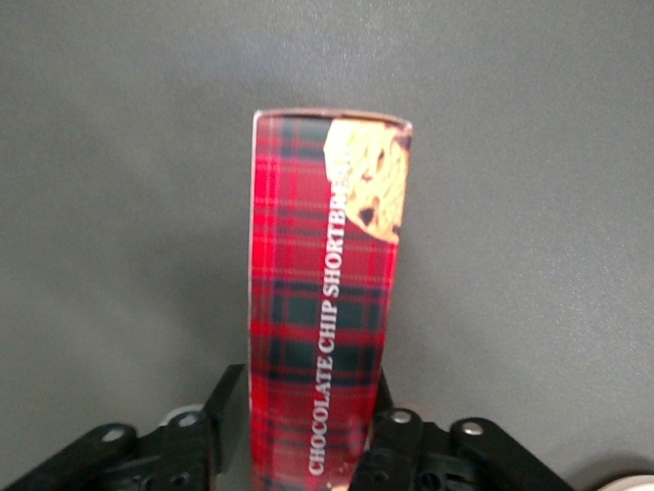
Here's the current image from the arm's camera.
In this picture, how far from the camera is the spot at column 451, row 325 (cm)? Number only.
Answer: 19.7
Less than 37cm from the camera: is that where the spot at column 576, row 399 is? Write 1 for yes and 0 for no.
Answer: 1
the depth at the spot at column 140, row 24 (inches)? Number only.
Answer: 6.6
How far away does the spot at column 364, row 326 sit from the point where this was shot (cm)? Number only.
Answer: 11.2
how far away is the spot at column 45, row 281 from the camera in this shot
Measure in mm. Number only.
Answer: 194
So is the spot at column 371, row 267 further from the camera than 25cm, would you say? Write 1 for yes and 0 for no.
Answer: 0
